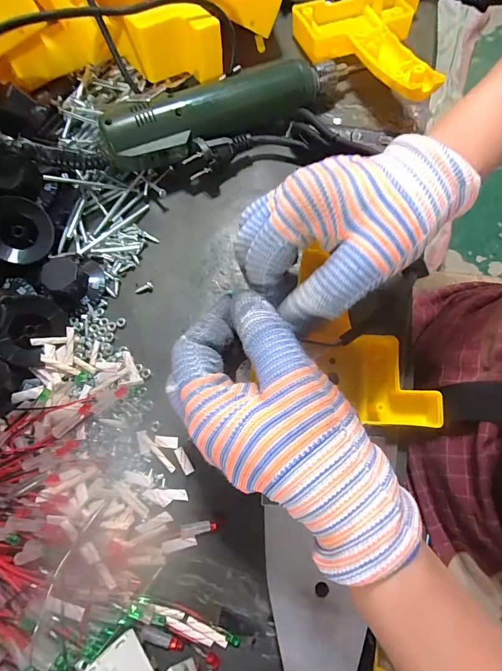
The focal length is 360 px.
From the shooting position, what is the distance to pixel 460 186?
0.174 metres

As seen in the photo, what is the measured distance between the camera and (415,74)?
0.304 m

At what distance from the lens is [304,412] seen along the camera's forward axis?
0.147 metres

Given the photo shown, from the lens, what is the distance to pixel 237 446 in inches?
6.01

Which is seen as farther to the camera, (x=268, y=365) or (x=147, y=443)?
(x=147, y=443)

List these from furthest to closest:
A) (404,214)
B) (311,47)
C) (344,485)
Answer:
(311,47), (404,214), (344,485)

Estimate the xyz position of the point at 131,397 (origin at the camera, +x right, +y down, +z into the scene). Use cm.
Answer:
(-8.6, 4.5, 26.3)

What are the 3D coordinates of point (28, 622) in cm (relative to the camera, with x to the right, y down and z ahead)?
(-12.6, 16.3, 20.5)

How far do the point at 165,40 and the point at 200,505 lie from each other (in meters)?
0.361

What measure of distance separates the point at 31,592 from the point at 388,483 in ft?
0.697

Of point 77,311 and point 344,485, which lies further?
point 77,311

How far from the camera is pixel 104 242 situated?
0.985 ft

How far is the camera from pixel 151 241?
1.004 feet

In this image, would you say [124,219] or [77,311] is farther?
[124,219]

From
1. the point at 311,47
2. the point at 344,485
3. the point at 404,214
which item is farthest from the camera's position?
the point at 311,47

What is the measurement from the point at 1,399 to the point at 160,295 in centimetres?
13.2

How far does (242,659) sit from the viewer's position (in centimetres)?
21.5

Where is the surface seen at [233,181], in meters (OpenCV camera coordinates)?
(-0.015, -0.134, 0.322)

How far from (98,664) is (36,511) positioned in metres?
0.093

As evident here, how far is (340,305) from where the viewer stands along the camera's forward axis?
0.180 m

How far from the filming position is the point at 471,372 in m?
0.314

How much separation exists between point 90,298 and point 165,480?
0.483 ft

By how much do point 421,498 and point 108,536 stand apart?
0.878 ft
